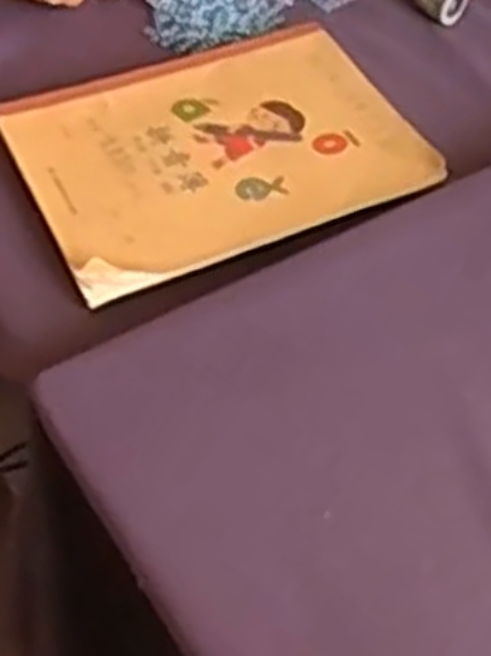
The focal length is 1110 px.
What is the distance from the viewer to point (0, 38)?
0.67m

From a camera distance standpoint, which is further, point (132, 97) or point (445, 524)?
point (132, 97)

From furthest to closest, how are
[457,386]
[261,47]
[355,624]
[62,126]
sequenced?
[261,47]
[62,126]
[457,386]
[355,624]

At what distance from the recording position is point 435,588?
17.56 inches

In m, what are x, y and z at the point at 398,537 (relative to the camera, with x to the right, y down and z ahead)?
(0.062, 0.084, 0.459)

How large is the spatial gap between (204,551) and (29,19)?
1.250ft

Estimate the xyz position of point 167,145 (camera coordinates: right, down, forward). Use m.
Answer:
(-0.043, -0.100, 0.600)

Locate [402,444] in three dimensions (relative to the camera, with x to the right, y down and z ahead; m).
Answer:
(0.067, 0.049, 0.483)

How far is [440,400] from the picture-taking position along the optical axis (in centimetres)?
49.7

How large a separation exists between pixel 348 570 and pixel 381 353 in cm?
10.6

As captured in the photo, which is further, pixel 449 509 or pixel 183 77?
pixel 183 77

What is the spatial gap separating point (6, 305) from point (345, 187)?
0.19 meters

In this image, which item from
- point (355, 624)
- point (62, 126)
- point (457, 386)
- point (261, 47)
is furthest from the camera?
point (261, 47)

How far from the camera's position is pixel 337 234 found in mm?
562

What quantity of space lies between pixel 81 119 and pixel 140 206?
71 mm

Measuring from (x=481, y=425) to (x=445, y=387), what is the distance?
0.02 metres

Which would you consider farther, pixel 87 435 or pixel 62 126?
pixel 62 126

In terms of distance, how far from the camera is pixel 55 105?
612mm

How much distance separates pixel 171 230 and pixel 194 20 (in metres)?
0.19

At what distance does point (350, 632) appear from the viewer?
17.21 inches

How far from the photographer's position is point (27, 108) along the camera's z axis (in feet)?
1.99

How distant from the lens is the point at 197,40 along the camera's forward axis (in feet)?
2.21

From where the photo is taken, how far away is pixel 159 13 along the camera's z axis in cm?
68.6
